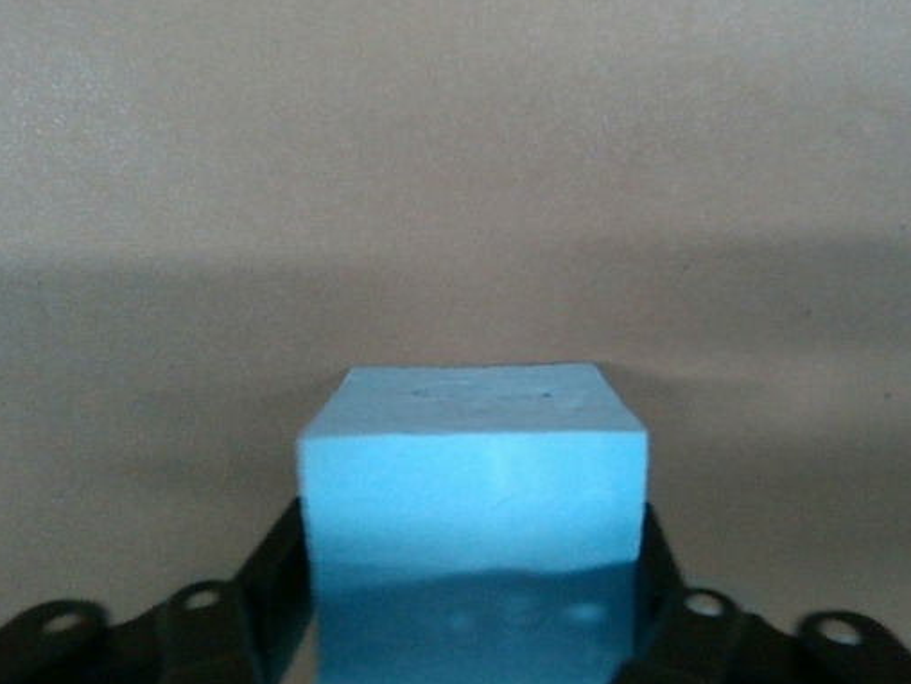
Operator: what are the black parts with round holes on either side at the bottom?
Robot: the gripper's fingers
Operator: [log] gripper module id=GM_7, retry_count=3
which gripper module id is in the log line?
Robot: the gripper module id is GM_7.
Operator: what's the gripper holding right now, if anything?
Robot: it's holding a light blue block between its two fingers.
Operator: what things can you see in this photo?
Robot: a blue block, black gripper fingers, a plain brownish-grey surface
Operator: how far r the fingers from the blue block seen at 472,476
Robot: 5.0 cm.
